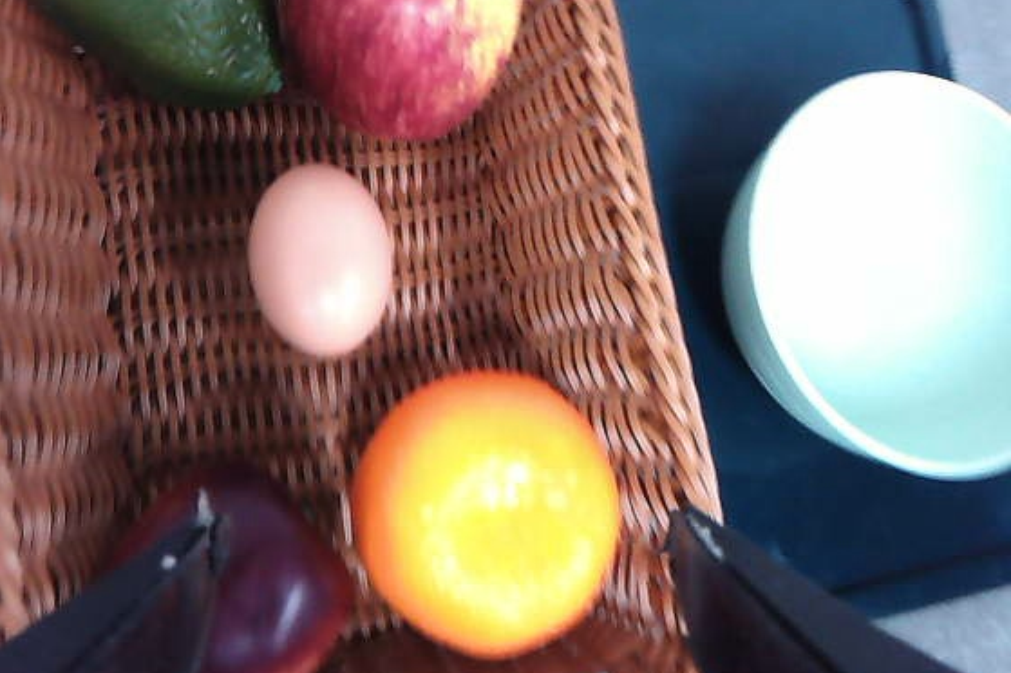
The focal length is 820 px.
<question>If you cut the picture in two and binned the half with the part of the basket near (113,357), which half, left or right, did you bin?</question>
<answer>Left</answer>
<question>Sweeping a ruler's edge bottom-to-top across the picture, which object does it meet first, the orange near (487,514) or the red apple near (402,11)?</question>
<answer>The orange</answer>
